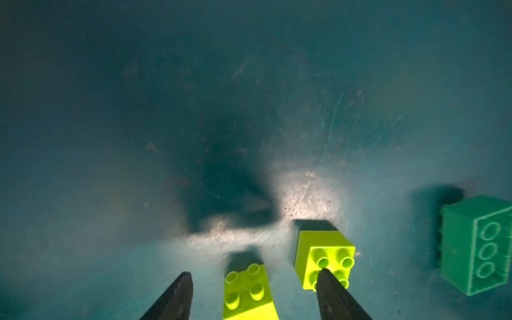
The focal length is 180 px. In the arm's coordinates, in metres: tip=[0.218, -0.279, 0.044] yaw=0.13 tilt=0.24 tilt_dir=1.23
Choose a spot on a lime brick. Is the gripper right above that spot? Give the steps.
Lime brick: at (248, 293)
Where the gripper would land: (246, 233)
Offset right in the image ~ -0.001 m
Offset up in the image ~ -0.029 m
Image right, in the arm's axes = (cos(yaw), sin(yaw)) = (cos(0.13), sin(0.13)) = (0.992, 0.130)
Image up, in the arm's axes = (-sin(yaw), cos(yaw)) = (-0.130, 0.992)
Move = offset right * image right + offset up * image up = -0.001 * (0.992, 0.130) + (-0.029) * (-0.130, 0.992) = (0.003, -0.029) m
Target = tip + move = (0.218, -0.279) + (0.003, -0.029) = (0.221, -0.308) m
Length of the move = sqrt(0.003**2 + (-0.029)**2) = 0.029 m
Lined up (within 0.02 m)? 0.029 >= 0.02, so no
